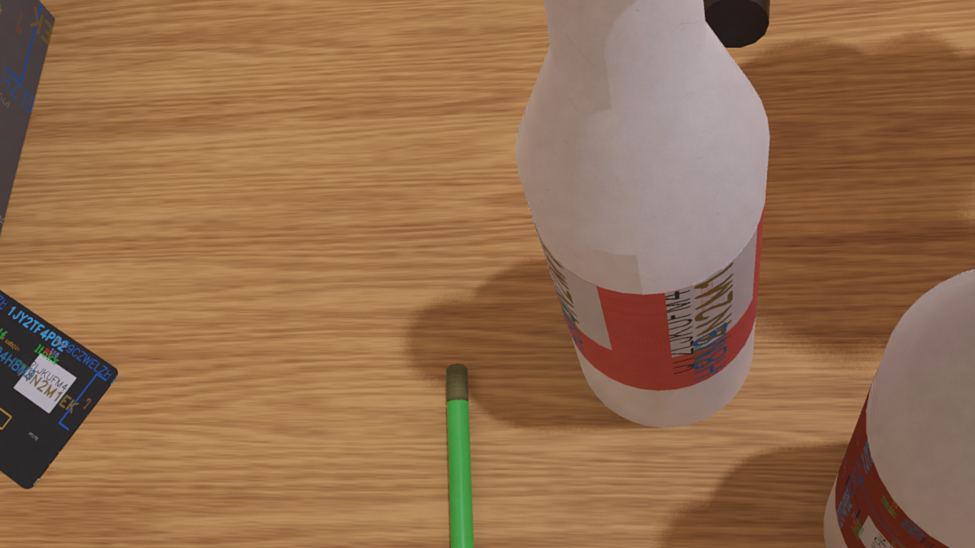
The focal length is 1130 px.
The point at x=12, y=349 vs the point at x=613, y=33: how much deeper into the scene is the first? Tell me briefly.
=> 23.3cm behind.
The point at x=759, y=347 vs the point at x=622, y=174: how much deeper into the scene is the first? Tell me briefly.
=> 14.5cm behind.
Find the depth of the point at x=314, y=327. Tell me briefly.
=> About 42.0cm.
How far off is the point at x=52, y=465 from whoever took this picture? Tell me briefly.
=> Maybe 41.6cm.
